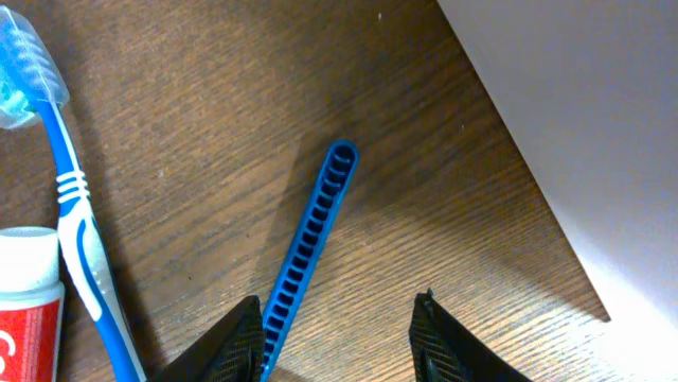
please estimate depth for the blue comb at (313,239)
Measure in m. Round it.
0.12 meters
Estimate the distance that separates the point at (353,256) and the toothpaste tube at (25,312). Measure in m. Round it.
0.11 meters
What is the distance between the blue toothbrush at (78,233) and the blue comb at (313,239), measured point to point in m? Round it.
0.08 meters
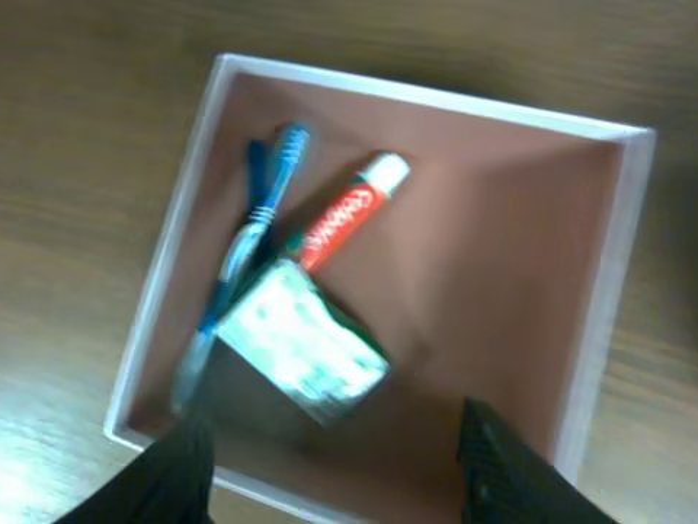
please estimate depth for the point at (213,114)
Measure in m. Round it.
0.23 meters
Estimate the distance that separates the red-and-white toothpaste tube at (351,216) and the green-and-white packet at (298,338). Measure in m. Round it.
0.08 meters
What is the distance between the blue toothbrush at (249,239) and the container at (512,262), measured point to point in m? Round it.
0.16 meters
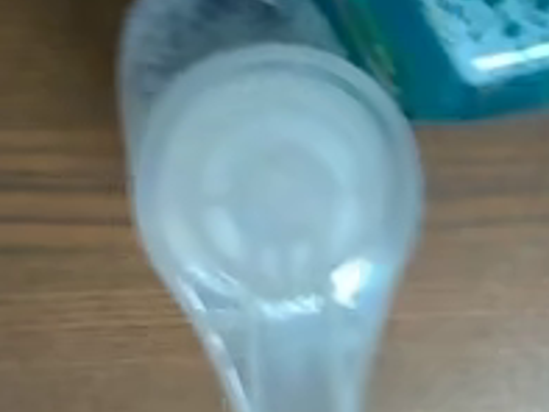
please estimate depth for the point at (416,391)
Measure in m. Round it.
0.28 meters
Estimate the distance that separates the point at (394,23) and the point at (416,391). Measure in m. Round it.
0.16 meters
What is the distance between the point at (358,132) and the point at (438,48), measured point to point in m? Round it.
0.04 meters
